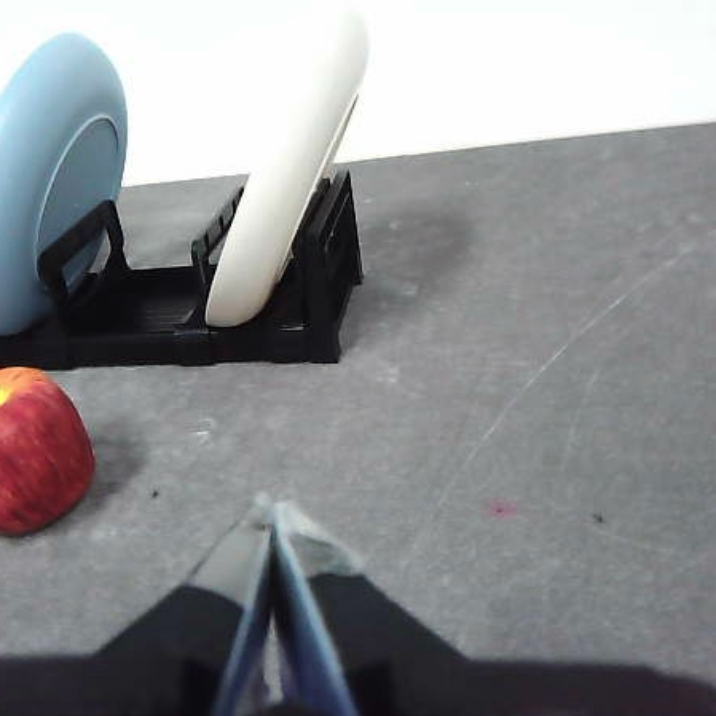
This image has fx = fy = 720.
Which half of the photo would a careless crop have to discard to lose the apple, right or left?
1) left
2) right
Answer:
1
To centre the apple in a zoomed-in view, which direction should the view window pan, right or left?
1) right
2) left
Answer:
2
